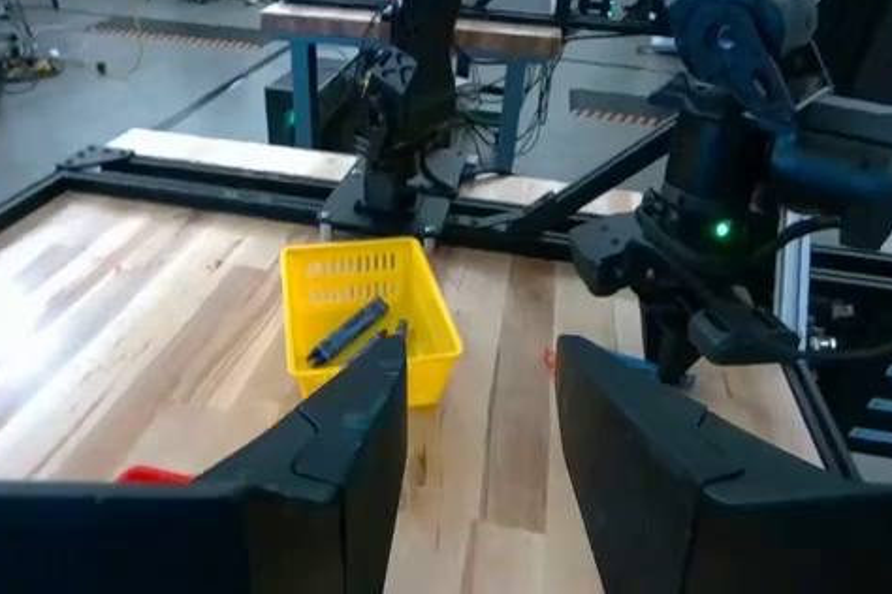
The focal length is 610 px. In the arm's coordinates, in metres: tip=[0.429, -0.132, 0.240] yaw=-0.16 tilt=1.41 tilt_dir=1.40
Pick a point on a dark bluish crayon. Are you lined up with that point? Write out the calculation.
Dark bluish crayon: at (356, 329)
Going straight down, the gripper lands: below the picture
Error right in the picture: about -0.060 m
Error up in the picture: about 0.308 m
Picture right, in the arm's axes = (cos(yaw), sin(yaw)) = (cos(-0.16), sin(-0.16)) = (0.987, -0.159)
Picture up, in the arm's axes = (-sin(yaw), cos(yaw)) = (0.159, 0.987)
Move = error right * picture right + error up * picture up = -0.060 * (0.987, -0.159) + 0.308 * (0.159, 0.987) = (-0.010, 0.314) m
Goal = tip + move = (0.429, -0.132) + (-0.010, 0.314) = (0.419, 0.182) m
Distance to move = sqrt((-0.010)^2 + 0.314^2) = 0.314 m
Lined up (within 0.02 m)? 0.314 >= 0.02, so no
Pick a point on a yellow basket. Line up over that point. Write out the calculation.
Yellow basket: at (320, 296)
Going straight down, the gripper lands: below the picture
Error right in the picture: about -0.095 m
Error up in the picture: about 0.349 m
Picture right, in the arm's axes = (cos(yaw), sin(yaw)) = (cos(-0.16), sin(-0.16)) = (0.987, -0.159)
Picture up, in the arm's axes = (-sin(yaw), cos(yaw)) = (0.159, 0.987)
Move = error right * picture right + error up * picture up = -0.095 * (0.987, -0.159) + 0.349 * (0.159, 0.987) = (-0.038, 0.360) m
Goal = tip + move = (0.429, -0.132) + (-0.038, 0.360) = (0.391, 0.228) m
Distance to move = sqrt((-0.038)^2 + 0.360^2) = 0.362 m
Lined up before the move (within 0.02 m)? 0.362 >= 0.02, so no
